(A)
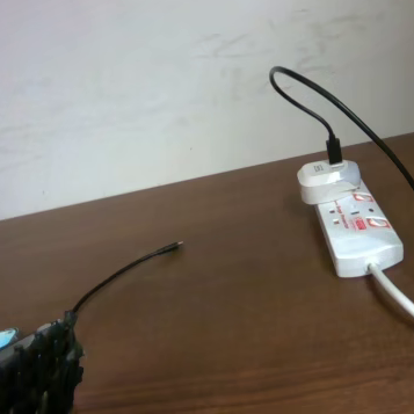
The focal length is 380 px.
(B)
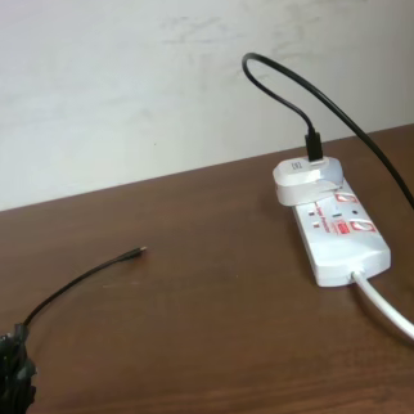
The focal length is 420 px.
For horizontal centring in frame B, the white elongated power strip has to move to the left.
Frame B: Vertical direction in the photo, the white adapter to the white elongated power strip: down.
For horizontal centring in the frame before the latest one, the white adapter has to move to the left.
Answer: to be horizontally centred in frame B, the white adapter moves left.
